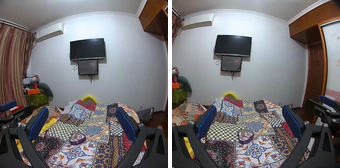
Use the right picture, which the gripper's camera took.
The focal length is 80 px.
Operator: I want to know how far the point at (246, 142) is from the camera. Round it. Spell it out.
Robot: thirty-five centimetres
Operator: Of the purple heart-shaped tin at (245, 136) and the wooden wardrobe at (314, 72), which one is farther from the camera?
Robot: the wooden wardrobe
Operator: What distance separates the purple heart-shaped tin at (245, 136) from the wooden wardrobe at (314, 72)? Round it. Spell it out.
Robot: two hundred nineteen centimetres
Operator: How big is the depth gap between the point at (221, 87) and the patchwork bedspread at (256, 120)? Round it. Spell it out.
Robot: ninety-three centimetres
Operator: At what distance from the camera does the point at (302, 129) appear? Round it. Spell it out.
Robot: seven centimetres
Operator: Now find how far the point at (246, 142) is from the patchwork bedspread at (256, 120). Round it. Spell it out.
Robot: twenty-five centimetres
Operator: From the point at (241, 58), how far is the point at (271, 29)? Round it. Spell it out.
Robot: one hundred ten centimetres
